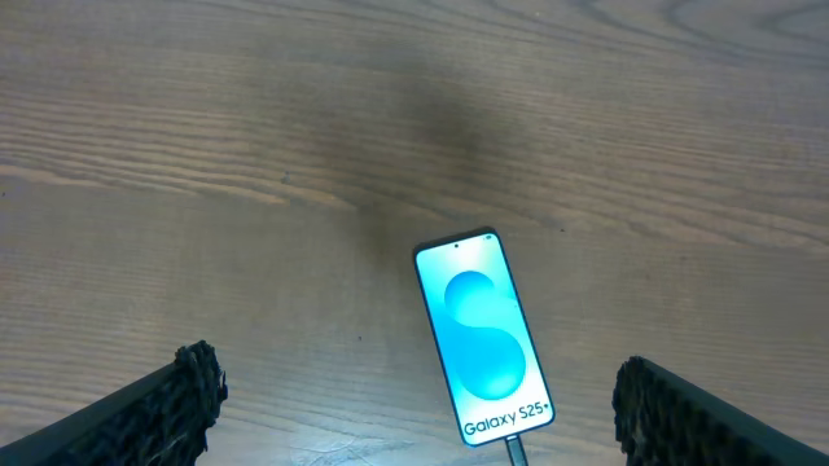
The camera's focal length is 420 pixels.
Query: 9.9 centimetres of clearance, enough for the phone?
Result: Yes.
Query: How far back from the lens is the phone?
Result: 32.2 centimetres.
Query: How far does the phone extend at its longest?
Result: 15.9 centimetres.
